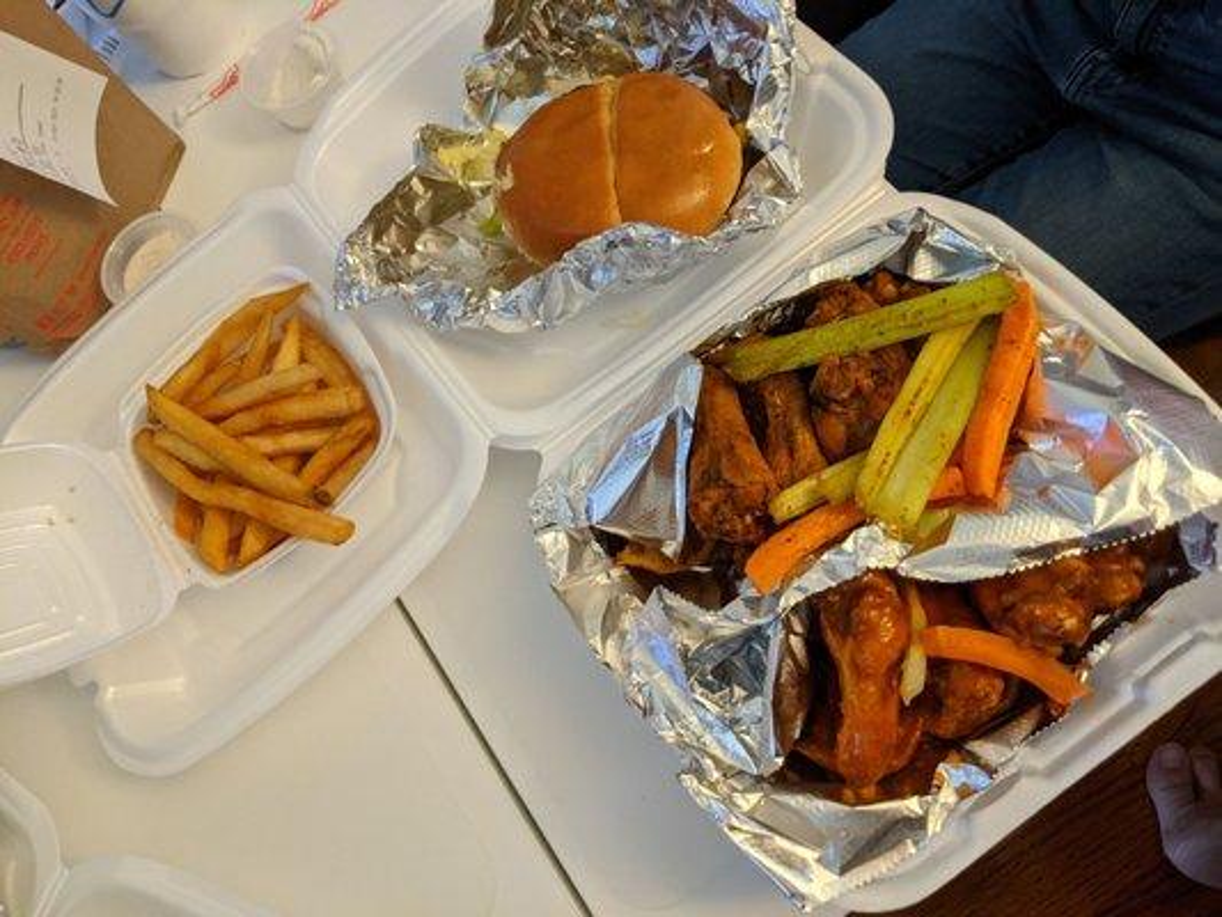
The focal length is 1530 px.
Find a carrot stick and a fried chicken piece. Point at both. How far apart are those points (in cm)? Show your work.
Carrot stick: pixel (1000, 395), depth ~ 64.5 cm
Fried chicken piece: pixel (867, 677), depth ~ 62.9 cm
Gap in the image plane ~ 13.1 cm
Depth gap = 64.5 - 62.9 = 1.6 cm
Distance = sqrt(gap in the image plane**2 + depth gap**2) = sqrt(13.1**2 + 1.6**2) = 13.2 cm
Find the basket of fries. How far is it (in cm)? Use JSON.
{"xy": [260, 434], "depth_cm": 75.1}
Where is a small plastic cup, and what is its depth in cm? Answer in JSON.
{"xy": [290, 74], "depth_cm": 83.1}
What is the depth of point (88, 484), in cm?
73.3
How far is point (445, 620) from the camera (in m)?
0.735
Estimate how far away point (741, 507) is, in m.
0.658
